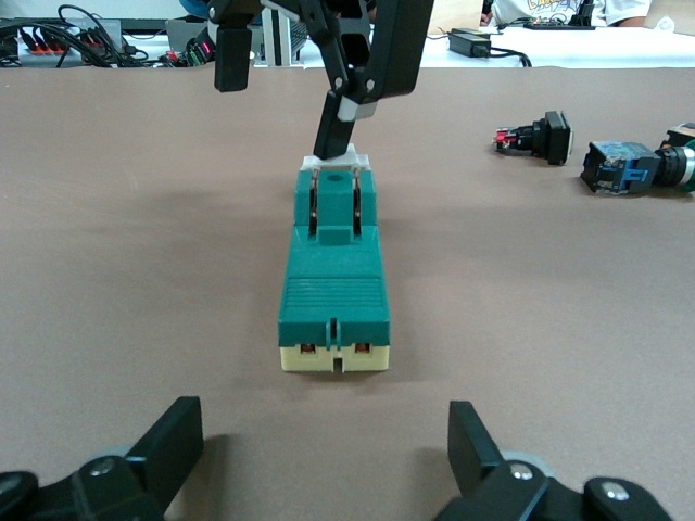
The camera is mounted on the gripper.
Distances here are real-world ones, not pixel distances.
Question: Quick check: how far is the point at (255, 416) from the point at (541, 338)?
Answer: Roughly 5.0 inches.

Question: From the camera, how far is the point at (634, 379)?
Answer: Roughly 6.7 inches.

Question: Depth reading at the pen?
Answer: I'd need a view that shows the pen, and this one doesn't.

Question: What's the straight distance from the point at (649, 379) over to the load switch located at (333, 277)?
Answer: Roughly 5.4 inches.

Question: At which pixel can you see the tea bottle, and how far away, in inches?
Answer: I can't see the tea bottle here.

